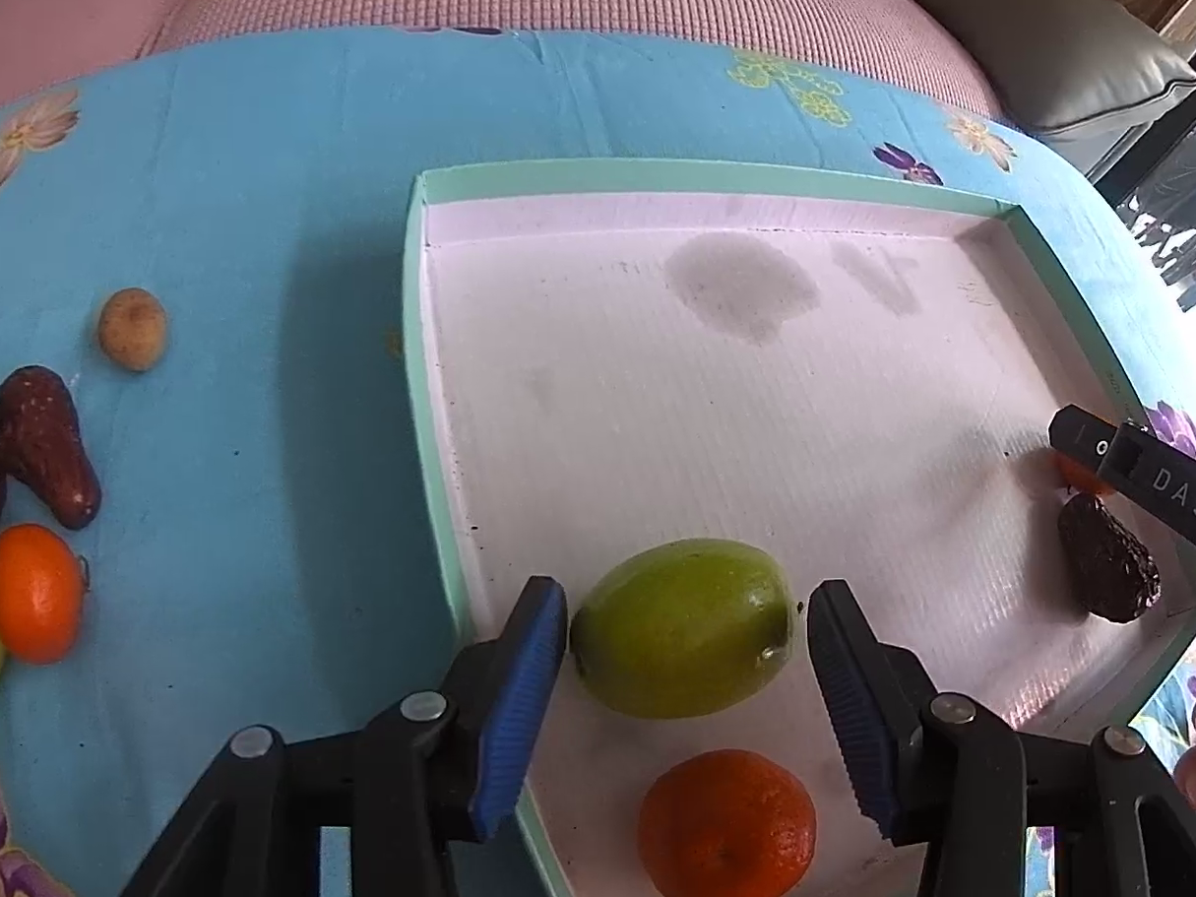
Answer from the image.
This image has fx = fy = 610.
(1) How broad is the green fruit near (683, 630) (cm)?
Solution: 4.6cm
(2) How much distance separates the camera from the green fruit near (683, 630) (cm)?
Solution: 10.9cm
